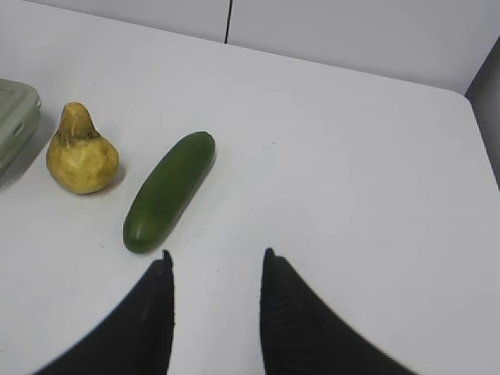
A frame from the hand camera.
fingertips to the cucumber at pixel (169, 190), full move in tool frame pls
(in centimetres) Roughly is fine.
The gripper should go 4 cm to the left, 10 cm down and 30 cm forward.
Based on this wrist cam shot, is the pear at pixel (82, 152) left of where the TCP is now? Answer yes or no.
Yes
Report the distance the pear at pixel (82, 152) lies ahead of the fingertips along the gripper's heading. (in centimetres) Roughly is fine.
31 cm from the fingertips.
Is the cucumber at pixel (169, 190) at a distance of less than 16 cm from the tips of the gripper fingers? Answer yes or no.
No
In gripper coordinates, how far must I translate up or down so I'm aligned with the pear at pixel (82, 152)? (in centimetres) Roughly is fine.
The TCP, moving up or down in the end effector's frame to center on the pear at pixel (82, 152), needs to go 6 cm down.
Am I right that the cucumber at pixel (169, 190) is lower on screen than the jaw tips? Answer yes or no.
No.
